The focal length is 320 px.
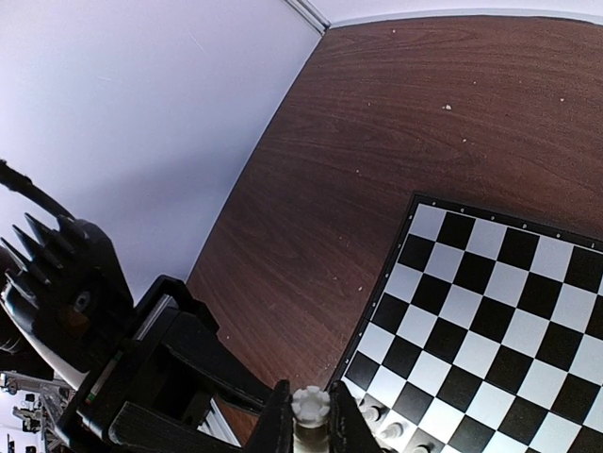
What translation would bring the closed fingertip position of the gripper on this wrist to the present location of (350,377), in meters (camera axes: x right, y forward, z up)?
(0.043, 0.202, -0.099)

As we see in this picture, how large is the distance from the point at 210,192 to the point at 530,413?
0.64 meters

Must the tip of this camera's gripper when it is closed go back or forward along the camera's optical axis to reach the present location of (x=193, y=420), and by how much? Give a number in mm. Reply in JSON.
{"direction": "forward", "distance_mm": 54}

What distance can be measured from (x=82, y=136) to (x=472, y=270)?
2.004 feet

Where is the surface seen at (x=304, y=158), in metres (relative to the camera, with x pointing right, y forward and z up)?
(-0.002, 0.494, 0.103)

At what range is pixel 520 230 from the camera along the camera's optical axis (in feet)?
0.76

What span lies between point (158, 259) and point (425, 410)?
1.867 feet

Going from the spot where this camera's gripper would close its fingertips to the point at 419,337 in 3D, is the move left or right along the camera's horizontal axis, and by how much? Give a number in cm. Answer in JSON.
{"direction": "right", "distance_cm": 10.0}

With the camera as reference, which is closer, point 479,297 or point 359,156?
point 479,297

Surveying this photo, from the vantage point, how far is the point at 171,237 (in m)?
0.62

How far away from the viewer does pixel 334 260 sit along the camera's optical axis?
0.38m

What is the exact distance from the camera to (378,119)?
16.29 inches

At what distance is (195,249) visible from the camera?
668 millimetres

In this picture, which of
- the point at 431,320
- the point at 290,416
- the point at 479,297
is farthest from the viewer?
the point at 431,320

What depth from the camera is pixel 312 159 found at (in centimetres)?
47.8

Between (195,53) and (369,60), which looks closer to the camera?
(369,60)

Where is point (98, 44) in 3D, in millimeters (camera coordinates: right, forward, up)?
(-364, 417, 314)

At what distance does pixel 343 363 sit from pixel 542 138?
306mm

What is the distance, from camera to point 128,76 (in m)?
0.47

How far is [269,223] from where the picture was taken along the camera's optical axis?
1.625 feet

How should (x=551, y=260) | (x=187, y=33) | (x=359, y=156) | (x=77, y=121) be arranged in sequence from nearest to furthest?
(x=551, y=260) < (x=359, y=156) < (x=77, y=121) < (x=187, y=33)

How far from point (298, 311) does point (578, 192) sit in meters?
0.34

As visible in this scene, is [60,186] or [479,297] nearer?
[479,297]

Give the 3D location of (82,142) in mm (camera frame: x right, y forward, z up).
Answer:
(-397, 459, 146)

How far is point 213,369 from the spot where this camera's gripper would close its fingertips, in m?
0.05

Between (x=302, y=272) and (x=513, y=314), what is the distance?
26.4cm

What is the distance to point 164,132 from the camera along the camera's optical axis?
0.55 m
